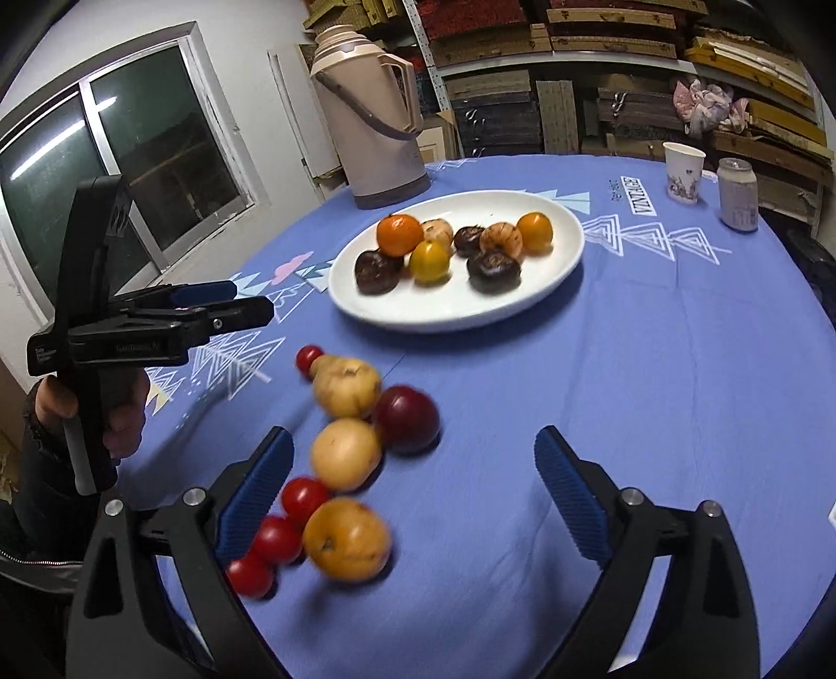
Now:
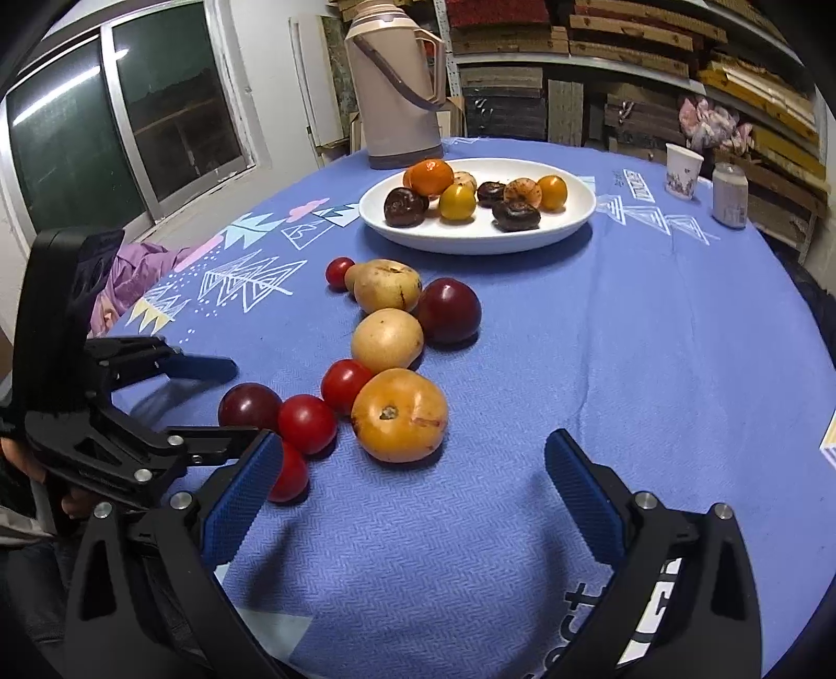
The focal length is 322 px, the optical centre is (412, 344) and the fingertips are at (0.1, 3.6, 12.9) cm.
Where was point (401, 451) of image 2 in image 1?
[345, 576]
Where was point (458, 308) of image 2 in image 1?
[412, 420]
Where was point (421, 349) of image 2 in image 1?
[379, 460]
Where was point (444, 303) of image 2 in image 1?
[397, 417]
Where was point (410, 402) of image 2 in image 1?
[345, 538]
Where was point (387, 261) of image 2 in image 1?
[344, 360]
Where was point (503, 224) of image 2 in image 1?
[478, 285]
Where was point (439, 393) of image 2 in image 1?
[375, 527]
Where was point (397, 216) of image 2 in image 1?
[367, 283]
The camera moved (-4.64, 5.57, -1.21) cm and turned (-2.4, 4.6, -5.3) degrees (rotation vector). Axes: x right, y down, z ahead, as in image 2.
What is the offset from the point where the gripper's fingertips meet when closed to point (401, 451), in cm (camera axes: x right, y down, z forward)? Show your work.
Same point in image 1: (345, 576)
Lens distortion: too large to triangulate
Estimated depth ≈ 13.3 cm
Right of the camera ≈ -0.5 cm
Down from the camera ≈ 4.6 cm
From the fingertips = (right, down, depth) − fingertips = (-0.5, 4.6, 13.3) − (0.1, 3.6, 12.9) = (-0.6, 1.0, 0.4) cm
Is that point where the fingertips would close? maybe
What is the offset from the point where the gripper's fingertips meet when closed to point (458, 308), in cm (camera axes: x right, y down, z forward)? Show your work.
Same point in image 1: (412, 420)
Lens distortion: small
With the camera's turn undone = (412, 420) rotated by (2.4, -4.6, 5.3) degrees = (380, 405)
Disparity in y = 405 − 308 = 97 px
Pixels from centre = 405 − 344 = 61 px
Depth = (focal length × move down − pixels from centre × move ahead) / disparity = (322 × 5.57 − 61 × (-1.21)) / 97 = (1793.54 − (-73.81)) / 97 = 1867.35 / 97 = 19.3 cm
Right of the camera = (x − centre x) × depth / focal length = (458 − 412) × 19.3 / 322 = 2.8 cm
Down from the camera = (y − centre y) × depth / focal length = (308 − 344) × 19.3 / 322 = -2.2 cm
From the fingertips = (right, down, depth) − fingertips = (2.8, -2.2, 19.3) − (0.1, 3.6, 12.9) = (2.7, -5.8, 6.4) cm
Is that point where the fingertips would close? no
